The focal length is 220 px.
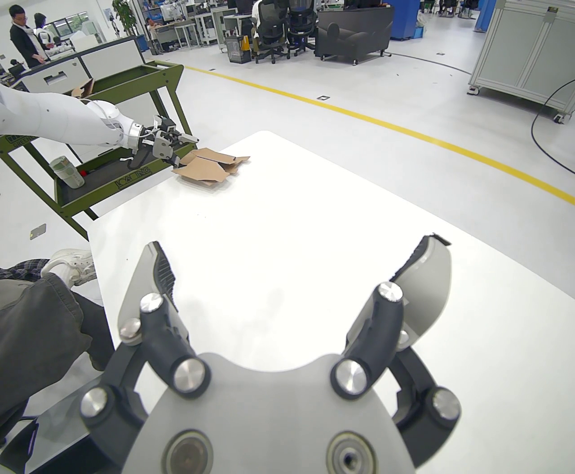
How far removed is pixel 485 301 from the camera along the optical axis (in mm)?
300

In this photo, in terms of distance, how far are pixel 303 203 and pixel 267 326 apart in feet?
0.88

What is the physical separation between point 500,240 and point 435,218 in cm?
104.8

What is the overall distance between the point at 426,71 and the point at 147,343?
13.327 ft

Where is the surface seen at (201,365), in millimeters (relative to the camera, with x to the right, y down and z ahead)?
(-20, 37, 58)

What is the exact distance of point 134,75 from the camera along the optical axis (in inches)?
34.10

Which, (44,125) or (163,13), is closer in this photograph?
(44,125)

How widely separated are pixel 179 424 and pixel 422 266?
9.0cm

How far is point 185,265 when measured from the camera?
0.42 metres

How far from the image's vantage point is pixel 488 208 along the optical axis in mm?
1148

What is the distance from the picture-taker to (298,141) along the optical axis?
1.85 metres

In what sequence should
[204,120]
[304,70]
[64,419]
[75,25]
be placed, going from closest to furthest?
[64,419]
[204,120]
[304,70]
[75,25]

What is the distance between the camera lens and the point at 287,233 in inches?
17.22

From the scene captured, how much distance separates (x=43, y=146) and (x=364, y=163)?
11.327 feet

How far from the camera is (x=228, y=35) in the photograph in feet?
11.75

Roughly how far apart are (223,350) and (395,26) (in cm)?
569.9

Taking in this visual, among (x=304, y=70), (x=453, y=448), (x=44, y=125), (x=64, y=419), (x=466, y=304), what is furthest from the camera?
(x=304, y=70)

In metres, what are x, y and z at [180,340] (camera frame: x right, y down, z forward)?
(-0.032, 0.037, 0.072)

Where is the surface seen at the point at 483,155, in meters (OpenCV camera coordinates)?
(1.545, -0.555, 1.451)

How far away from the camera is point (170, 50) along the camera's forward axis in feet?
14.18

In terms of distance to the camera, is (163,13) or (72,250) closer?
(72,250)

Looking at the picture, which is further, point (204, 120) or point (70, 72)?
point (204, 120)

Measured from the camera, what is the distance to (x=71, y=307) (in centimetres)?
47.5
